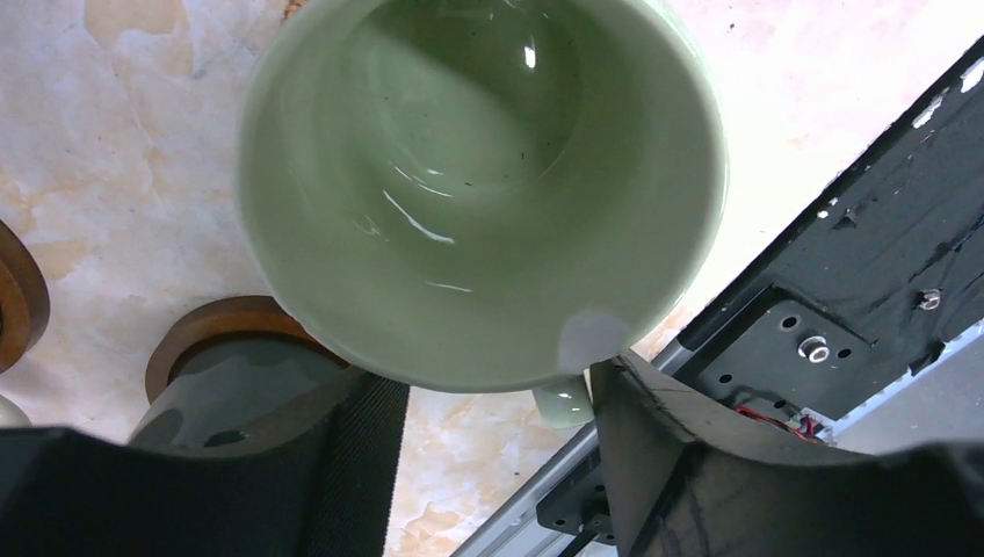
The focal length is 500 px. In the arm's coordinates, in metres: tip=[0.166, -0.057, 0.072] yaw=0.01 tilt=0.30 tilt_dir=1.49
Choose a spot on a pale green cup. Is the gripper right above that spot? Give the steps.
Pale green cup: at (483, 161)
Spot straight below the gripper: (496, 241)
Error right in the picture: about -0.005 m
Error up in the picture: about 0.041 m
Picture right, in the arm's axes = (cos(yaw), sin(yaw)) = (cos(0.01), sin(0.01)) = (1.000, 0.010)
Picture up, in the arm's axes = (-sin(yaw), cos(yaw)) = (-0.010, 1.000)
Move = error right * picture right + error up * picture up = -0.005 * (1.000, 0.010) + 0.041 * (-0.010, 1.000) = (-0.005, 0.041) m
New position = tip + move = (0.166, -0.057) + (-0.005, 0.041) = (0.161, -0.016) m
Distance to move = sqrt((-0.005)^2 + 0.041^2) = 0.041 m
Lined up (within 0.02 m)? 0.041 >= 0.02, so no
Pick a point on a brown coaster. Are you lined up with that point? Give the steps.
Brown coaster: at (26, 306)
Spot straight below the gripper: (496, 241)
Error right in the picture: about -0.183 m
Error up in the picture: about -0.016 m
Picture right, in the arm's axes = (cos(yaw), sin(yaw)) = (cos(0.01), sin(0.01)) = (1.000, 0.010)
Picture up, in the arm's axes = (-sin(yaw), cos(yaw)) = (-0.010, 1.000)
Move = error right * picture right + error up * picture up = -0.183 * (1.000, 0.010) + (-0.016) * (-0.010, 1.000) = (-0.183, -0.018) m
New position = tip + move = (0.166, -0.057) + (-0.183, -0.018) = (-0.017, -0.075) m
Distance to move = sqrt((-0.183)^2 + (-0.018)^2) = 0.184 m
Lined up (within 0.02 m)? 0.184 >= 0.02, so no
